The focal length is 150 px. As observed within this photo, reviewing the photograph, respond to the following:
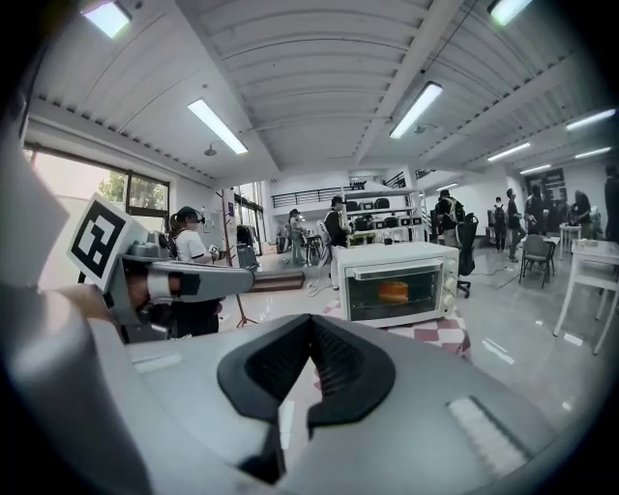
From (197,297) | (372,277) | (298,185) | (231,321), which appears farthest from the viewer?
(298,185)

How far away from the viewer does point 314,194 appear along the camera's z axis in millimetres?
4385

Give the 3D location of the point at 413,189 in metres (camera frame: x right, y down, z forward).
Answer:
(2.287, -1.194, 2.829)

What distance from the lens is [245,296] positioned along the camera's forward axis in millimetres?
2662

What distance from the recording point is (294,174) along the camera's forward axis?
3279mm

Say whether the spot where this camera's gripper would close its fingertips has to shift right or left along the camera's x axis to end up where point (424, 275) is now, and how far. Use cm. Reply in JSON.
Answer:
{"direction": "right", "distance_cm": 41.1}

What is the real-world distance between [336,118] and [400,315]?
8.399ft

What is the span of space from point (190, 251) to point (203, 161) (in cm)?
253.0

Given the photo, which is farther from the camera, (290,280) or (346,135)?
(290,280)

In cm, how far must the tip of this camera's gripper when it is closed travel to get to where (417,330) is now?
53.2

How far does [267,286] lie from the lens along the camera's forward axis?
2.90 meters

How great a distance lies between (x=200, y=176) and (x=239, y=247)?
7.041ft

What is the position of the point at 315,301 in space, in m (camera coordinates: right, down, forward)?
(0.042, 0.951, 2.208)

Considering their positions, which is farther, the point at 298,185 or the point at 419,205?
the point at 298,185

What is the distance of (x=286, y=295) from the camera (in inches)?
101.26

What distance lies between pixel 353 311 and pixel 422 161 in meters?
4.41

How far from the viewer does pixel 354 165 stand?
318.6 cm

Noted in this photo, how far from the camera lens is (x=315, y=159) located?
313.6 centimetres

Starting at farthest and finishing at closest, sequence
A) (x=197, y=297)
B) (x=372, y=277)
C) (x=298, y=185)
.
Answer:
(x=298, y=185) → (x=372, y=277) → (x=197, y=297)

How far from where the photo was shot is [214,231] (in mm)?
2829

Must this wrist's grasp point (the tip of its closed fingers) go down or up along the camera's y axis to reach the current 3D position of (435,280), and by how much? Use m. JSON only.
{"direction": "down", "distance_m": 0.085}

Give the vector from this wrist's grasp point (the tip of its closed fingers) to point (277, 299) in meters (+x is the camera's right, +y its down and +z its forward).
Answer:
(-0.632, 0.976, 2.332)

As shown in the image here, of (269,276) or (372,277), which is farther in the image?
(269,276)

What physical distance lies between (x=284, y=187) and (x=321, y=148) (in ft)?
6.62

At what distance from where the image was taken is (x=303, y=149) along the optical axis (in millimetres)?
2692

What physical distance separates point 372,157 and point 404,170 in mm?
953

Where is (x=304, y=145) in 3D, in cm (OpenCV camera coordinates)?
(-17.6, -188.4, 255.2)
